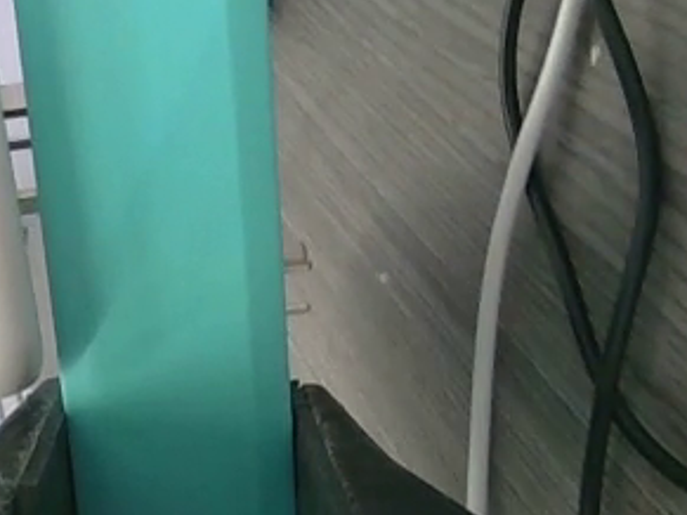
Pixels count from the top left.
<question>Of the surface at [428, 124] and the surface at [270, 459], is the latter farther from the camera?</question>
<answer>no</answer>
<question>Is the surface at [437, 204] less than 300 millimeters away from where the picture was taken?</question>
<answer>yes</answer>
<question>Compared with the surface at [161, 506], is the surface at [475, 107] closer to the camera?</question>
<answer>no</answer>
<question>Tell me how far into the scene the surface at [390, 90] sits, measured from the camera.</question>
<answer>236 millimeters</answer>
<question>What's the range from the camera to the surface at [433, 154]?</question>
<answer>220 millimeters</answer>
